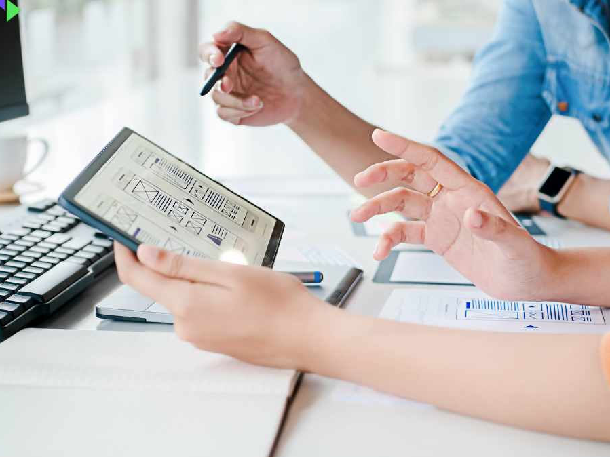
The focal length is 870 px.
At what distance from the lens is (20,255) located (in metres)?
0.84

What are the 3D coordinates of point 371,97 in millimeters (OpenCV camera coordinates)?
(329, -651, 4358)

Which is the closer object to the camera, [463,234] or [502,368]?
[502,368]

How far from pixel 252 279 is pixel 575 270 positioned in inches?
13.5

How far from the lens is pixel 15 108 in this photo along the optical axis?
1.17 metres

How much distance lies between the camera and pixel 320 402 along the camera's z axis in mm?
614

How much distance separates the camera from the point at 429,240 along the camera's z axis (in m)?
0.86

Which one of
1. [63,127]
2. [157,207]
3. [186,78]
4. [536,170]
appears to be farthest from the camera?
[186,78]

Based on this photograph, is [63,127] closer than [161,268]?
No

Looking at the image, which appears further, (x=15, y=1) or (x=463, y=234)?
(x=15, y=1)

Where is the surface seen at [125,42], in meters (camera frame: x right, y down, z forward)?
(-0.80, -0.83, 3.89)

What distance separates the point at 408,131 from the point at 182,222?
104 inches

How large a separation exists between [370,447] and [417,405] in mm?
71

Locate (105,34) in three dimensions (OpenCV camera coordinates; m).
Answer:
(-0.83, -0.81, 3.65)

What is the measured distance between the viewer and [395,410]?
23.7 inches

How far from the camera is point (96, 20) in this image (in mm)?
3520

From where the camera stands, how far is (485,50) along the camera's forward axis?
135cm

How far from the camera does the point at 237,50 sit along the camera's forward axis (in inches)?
42.7

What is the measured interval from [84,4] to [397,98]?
160 centimetres

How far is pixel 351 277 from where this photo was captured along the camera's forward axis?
89cm

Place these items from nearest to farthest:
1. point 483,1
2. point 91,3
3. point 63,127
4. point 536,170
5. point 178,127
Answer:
point 536,170 < point 63,127 < point 178,127 < point 91,3 < point 483,1

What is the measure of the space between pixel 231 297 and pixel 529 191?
2.53ft

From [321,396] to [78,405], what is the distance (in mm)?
169
